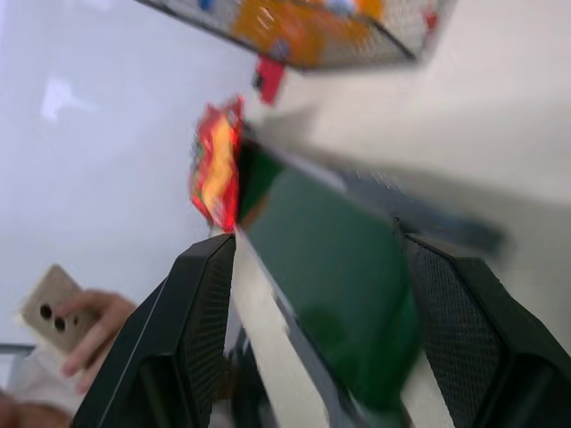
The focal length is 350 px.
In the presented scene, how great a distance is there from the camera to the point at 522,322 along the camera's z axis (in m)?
0.062

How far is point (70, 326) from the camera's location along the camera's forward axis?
0.339m

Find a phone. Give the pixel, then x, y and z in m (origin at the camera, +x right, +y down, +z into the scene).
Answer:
(52, 305), at (-0.221, 0.085, 0.331)

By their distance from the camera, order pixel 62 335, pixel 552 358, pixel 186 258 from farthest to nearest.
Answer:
pixel 62 335 → pixel 186 258 → pixel 552 358

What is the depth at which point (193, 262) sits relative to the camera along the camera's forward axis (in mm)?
78

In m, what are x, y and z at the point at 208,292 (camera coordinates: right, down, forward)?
(-0.016, 0.017, 0.075)

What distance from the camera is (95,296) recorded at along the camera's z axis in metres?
0.361

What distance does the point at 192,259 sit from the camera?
80 mm

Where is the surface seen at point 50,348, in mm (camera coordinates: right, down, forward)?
(-218, 124, 323)

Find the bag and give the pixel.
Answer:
(215, 170)

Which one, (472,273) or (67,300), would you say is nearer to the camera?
(472,273)

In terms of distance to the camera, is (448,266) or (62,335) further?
(62,335)

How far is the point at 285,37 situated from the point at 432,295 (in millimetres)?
392

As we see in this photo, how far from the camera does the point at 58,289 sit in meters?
0.339

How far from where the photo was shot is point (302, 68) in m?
0.463

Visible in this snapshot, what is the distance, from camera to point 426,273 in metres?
0.088

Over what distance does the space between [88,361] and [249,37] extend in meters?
0.398

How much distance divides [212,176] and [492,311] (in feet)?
1.205

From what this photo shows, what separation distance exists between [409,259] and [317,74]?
399mm

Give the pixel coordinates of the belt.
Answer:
[348,268]
